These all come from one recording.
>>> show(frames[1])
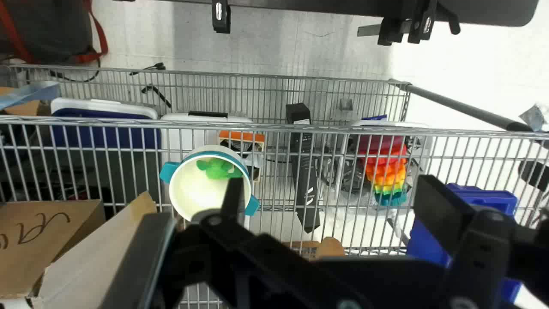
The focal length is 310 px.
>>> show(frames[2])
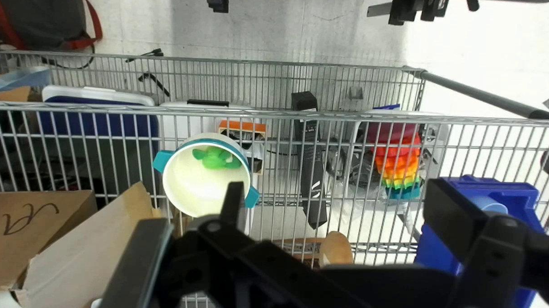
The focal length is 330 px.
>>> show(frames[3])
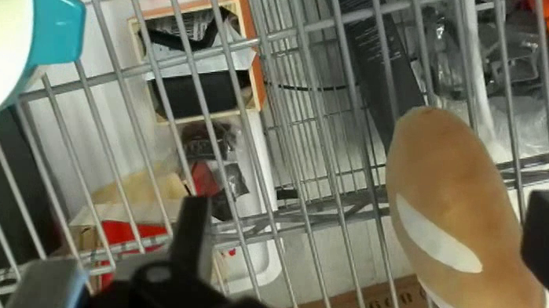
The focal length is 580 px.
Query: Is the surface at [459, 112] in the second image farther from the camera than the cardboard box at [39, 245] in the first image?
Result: yes
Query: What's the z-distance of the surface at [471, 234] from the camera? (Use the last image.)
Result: 27.5 cm
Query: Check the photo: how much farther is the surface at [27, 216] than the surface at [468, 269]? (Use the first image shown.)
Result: 40.4 cm
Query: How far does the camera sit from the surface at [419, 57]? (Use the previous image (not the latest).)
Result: 123.1 cm
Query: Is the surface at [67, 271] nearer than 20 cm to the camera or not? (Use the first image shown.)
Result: no
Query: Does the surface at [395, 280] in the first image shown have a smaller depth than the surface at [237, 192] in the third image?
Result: yes
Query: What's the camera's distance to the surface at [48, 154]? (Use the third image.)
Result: 78.1 cm
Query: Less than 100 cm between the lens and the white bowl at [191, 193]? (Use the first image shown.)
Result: yes
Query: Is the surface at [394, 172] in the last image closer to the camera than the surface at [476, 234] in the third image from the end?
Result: no
